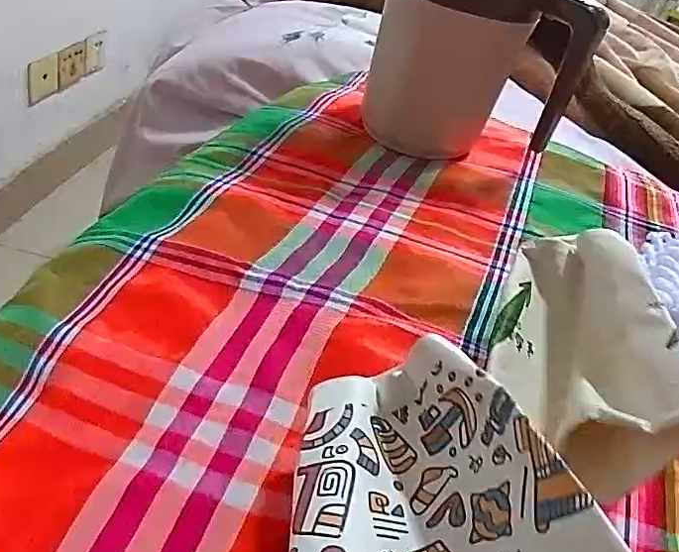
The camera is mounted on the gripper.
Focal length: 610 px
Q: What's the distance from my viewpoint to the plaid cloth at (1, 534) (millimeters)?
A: Depth: 137 mm.
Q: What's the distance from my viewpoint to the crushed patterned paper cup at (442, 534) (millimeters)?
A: Depth: 120 mm.
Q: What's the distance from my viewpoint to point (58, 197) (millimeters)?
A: Depth: 1237 mm.
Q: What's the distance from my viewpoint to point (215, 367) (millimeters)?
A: Depth: 192 mm.
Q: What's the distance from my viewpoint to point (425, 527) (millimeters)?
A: Depth: 124 mm.
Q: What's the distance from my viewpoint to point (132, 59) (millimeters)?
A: Depth: 1377 mm.
